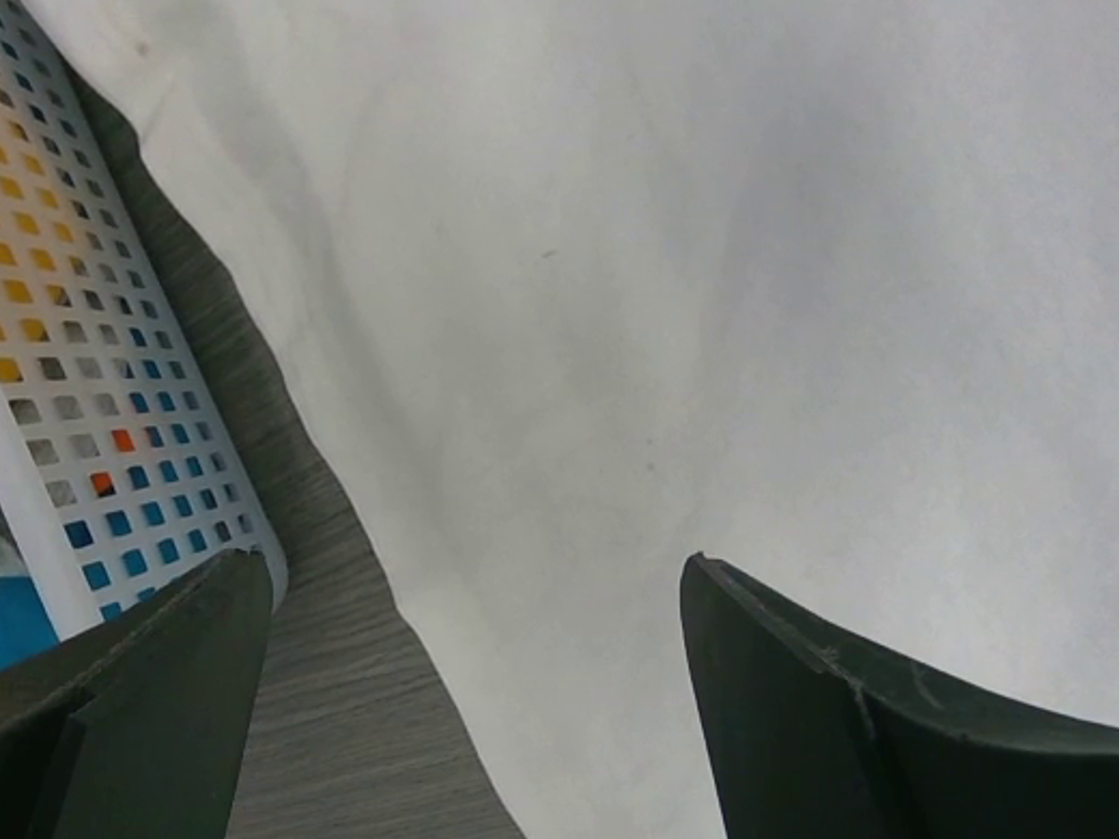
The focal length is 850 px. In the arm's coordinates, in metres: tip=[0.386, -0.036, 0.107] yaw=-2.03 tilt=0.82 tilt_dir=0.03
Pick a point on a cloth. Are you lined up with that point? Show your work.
Cloth: at (765, 261)
Spot straight below the gripper: (628, 483)
Error right in the picture ≈ 0.032 m
Error up in the picture ≈ 0.058 m
Picture right, in the arm's axes = (cos(yaw), sin(yaw)) = (cos(-2.03), sin(-2.03)) = (-0.443, -0.896)
Picture up, in the arm's axes = (-sin(yaw), cos(yaw)) = (0.896, -0.443)
Move = error right × picture right + error up × picture up = 0.032 × (-0.443, -0.896) + 0.058 × (0.896, -0.443) = (0.038, -0.054) m
New position = tip + move = (0.386, -0.036) + (0.038, -0.054) = (0.424, -0.090) m
Distance to move = √(0.038² + (-0.054)²) = 0.066 m
Lined up (within 0.02 m)? 0.066 ≥ 0.02, so no
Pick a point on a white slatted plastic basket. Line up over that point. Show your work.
White slatted plastic basket: at (106, 448)
Spot straight below the gripper: (628, 483)
Error right in the picture ≈ -0.115 m
Error up in the picture ≈ 0.011 m
Picture right, in the arm's axes = (cos(yaw), sin(yaw)) = (cos(-2.03), sin(-2.03)) = (-0.443, -0.896)
Picture up, in the arm's axes = (-sin(yaw), cos(yaw)) = (0.896, -0.443)
Move = error right × picture right + error up × picture up = -0.115 × (-0.443, -0.896) + 0.011 × (0.896, -0.443) = (0.061, 0.098) m
New position = tip + move = (0.386, -0.036) + (0.061, 0.098) = (0.447, 0.062) m
Distance to move = √(0.061² + 0.098²) = 0.115 m
Lined up already (within 0.02 m)? 0.115 ≥ 0.02, so no
